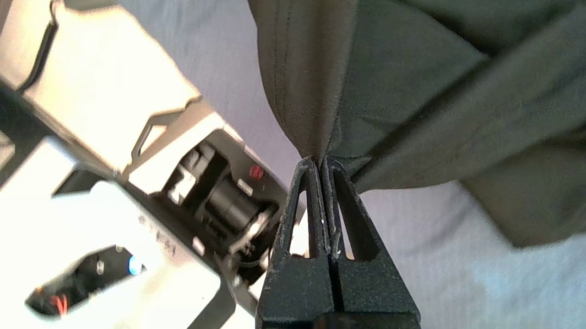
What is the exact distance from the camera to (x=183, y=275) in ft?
1.159

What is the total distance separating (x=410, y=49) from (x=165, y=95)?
98.0cm

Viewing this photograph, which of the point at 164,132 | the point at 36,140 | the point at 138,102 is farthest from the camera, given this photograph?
the point at 138,102

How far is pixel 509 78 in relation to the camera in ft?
0.516

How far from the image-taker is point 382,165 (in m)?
0.177

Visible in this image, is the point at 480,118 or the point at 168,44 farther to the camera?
the point at 168,44

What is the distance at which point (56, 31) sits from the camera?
106.8 centimetres

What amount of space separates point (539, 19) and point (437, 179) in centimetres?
10.5

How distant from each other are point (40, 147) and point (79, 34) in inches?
37.03

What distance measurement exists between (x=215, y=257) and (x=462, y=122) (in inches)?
13.75

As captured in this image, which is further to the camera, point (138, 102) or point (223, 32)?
point (138, 102)

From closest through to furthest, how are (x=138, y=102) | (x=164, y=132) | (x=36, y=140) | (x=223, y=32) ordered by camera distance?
(x=223, y=32), (x=36, y=140), (x=164, y=132), (x=138, y=102)

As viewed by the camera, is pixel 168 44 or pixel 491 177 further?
pixel 168 44

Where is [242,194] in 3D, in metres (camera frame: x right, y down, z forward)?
(-0.128, 0.072, 0.726)

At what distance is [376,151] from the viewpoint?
183 millimetres

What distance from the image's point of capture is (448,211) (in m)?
0.228

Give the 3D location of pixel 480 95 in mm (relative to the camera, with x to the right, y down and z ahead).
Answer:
(102, -39, 161)

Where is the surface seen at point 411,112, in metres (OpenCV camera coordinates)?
(0.071, -0.032, 0.179)

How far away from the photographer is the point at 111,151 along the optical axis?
3.545 feet

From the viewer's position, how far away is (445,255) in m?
0.241

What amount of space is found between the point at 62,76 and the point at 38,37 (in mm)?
172

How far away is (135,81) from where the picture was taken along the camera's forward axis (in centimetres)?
101.5

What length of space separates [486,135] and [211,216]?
69.0 cm
